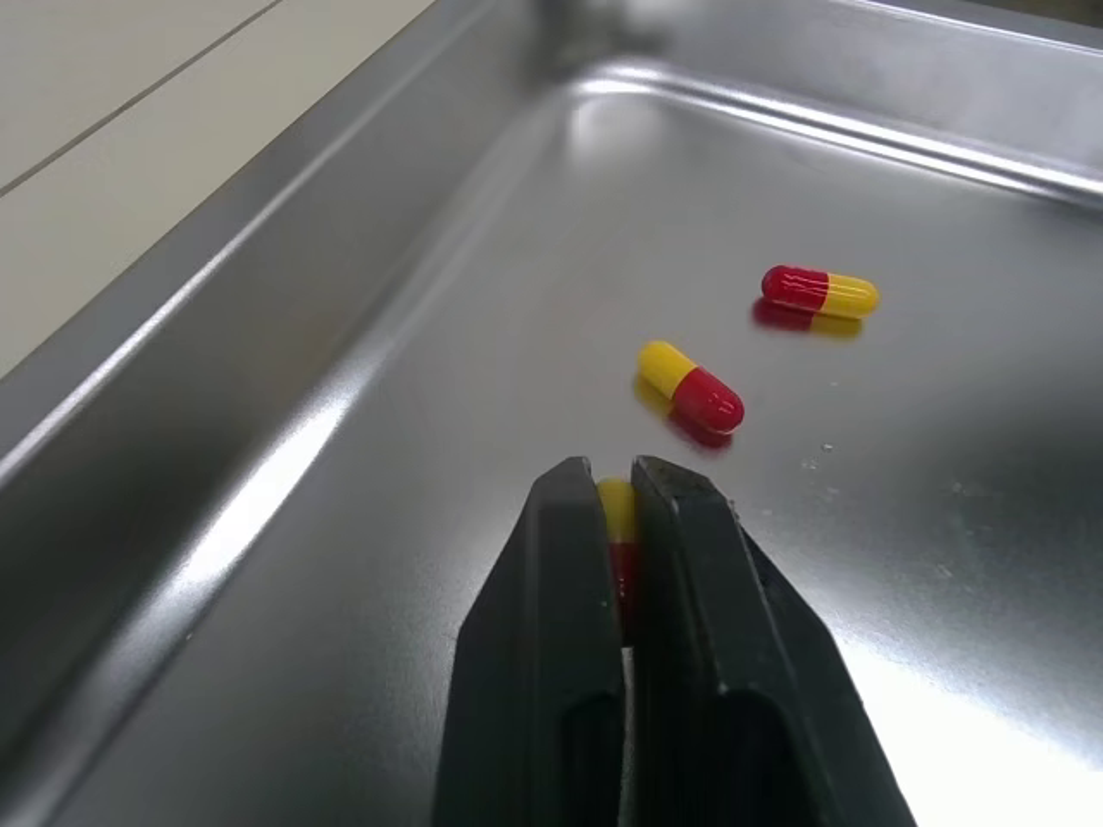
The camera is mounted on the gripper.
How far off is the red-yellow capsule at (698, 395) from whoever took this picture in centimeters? 11.0 cm.
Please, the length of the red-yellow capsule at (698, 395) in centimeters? 2.1 cm.
